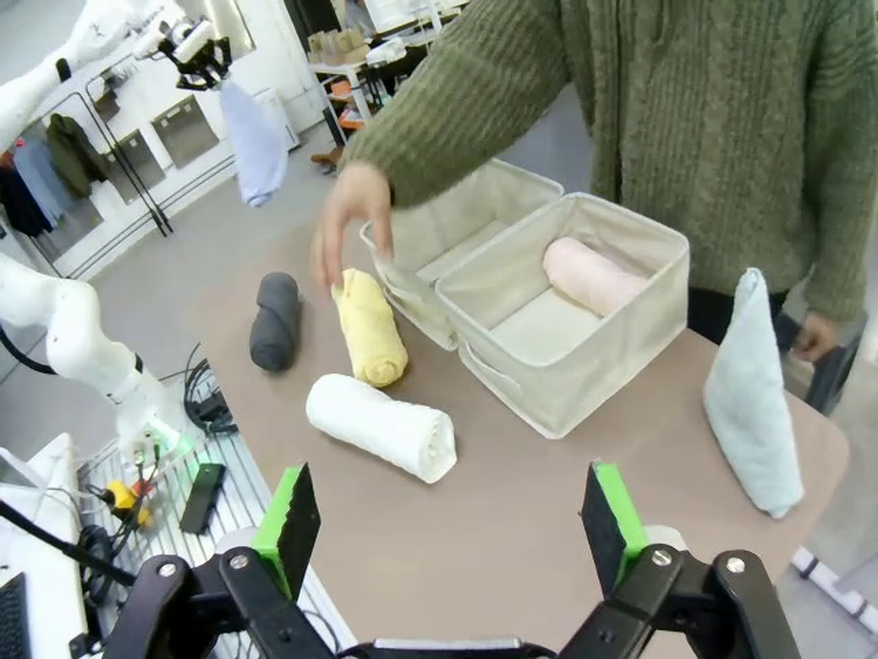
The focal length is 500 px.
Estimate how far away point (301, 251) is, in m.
1.078
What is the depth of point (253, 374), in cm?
84.9
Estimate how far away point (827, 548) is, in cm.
106.4
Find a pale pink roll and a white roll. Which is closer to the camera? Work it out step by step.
Pale pink roll: at (580, 273), depth ≈ 69.2 cm
White roll: at (409, 435), depth ≈ 57.4 cm
Compare the depths: 57.4 < 69.2
Answer: white roll
